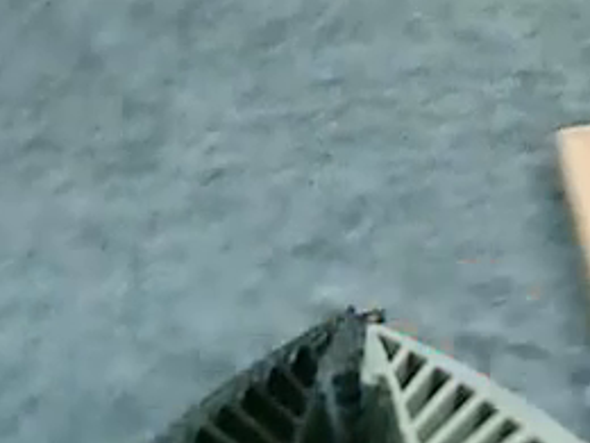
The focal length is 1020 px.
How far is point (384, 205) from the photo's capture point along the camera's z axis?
0.20 meters

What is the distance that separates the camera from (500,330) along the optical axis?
18.2cm

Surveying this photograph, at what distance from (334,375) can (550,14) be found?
127 mm

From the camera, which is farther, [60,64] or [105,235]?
[60,64]

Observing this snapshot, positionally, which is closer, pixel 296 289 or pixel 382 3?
pixel 296 289

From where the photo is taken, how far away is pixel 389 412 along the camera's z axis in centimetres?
11.1

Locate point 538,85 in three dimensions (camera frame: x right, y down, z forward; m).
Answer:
(0.050, -0.028, 0.207)

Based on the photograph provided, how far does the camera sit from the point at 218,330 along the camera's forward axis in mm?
188

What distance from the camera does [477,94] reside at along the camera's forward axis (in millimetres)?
208

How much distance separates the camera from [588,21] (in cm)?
21.4

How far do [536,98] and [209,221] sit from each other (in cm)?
7.0

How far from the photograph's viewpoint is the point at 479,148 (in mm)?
201

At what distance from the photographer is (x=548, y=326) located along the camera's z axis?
0.18 m

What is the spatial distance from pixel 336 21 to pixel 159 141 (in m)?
0.05

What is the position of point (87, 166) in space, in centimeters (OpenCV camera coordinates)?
(-4.1, -1.1, 20.9)

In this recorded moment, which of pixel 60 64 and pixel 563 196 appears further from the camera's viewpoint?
pixel 60 64

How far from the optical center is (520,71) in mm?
209

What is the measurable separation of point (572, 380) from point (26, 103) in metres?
0.12

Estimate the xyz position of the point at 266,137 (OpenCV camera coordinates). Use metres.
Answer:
(-0.006, -0.017, 0.208)

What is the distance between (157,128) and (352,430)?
10.7 centimetres
